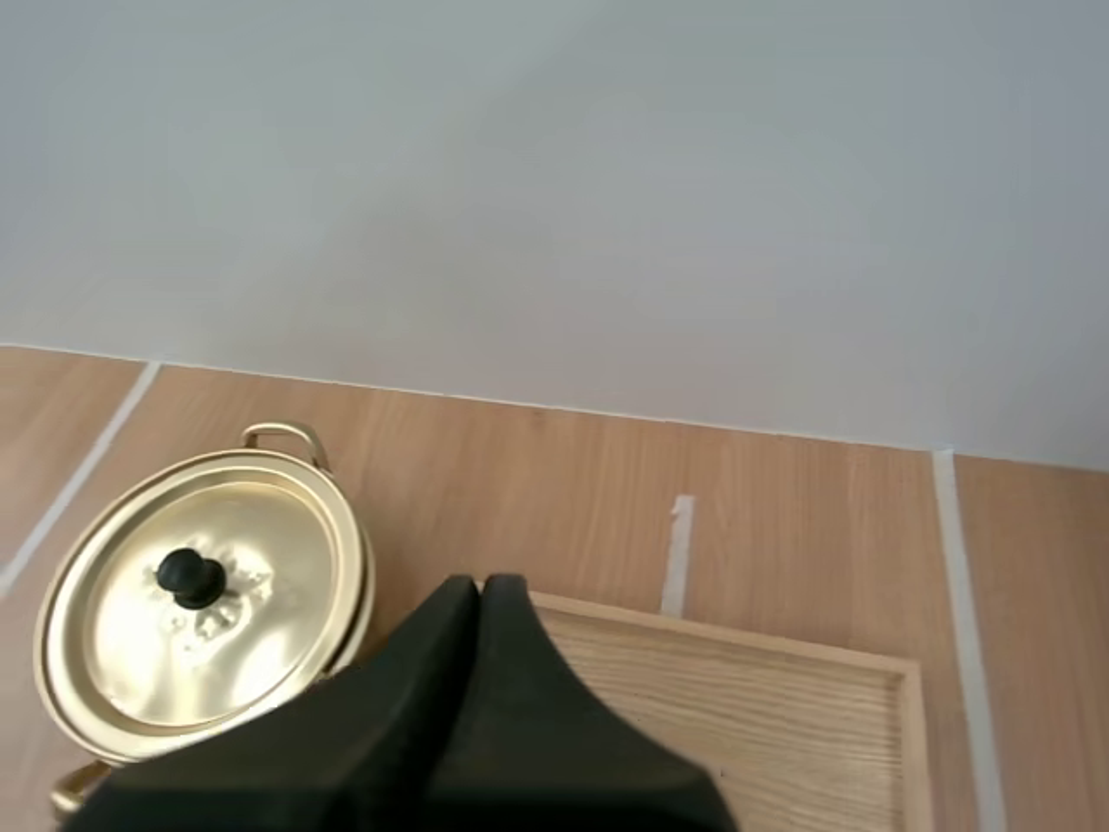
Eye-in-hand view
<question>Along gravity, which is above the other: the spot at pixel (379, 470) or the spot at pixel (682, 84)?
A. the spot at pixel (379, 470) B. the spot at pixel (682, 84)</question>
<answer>B.</answer>
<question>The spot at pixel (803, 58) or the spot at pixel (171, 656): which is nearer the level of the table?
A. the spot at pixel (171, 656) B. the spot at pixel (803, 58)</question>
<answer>A.</answer>
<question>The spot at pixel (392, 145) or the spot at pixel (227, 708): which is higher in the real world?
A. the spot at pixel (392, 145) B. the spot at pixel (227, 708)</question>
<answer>A.</answer>
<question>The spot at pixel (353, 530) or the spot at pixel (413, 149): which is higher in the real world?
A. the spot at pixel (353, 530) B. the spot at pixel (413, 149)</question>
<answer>B.</answer>
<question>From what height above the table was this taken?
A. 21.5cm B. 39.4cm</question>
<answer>B.</answer>
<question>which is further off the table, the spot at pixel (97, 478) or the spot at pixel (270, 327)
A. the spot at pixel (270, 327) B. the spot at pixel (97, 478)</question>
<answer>A.</answer>
